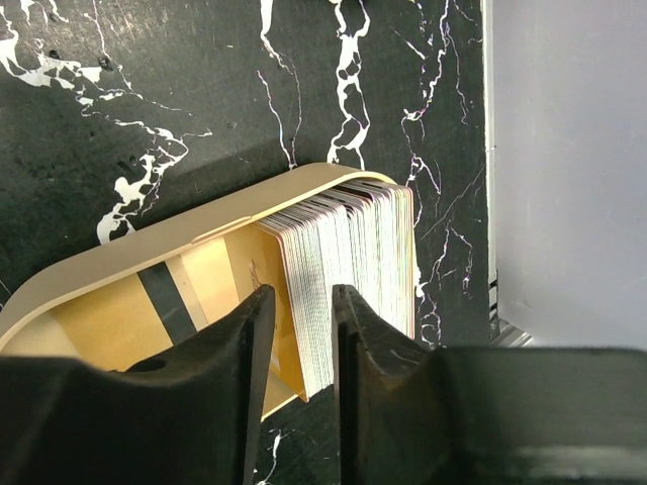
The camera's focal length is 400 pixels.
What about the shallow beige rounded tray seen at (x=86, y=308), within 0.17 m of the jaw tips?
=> Yes
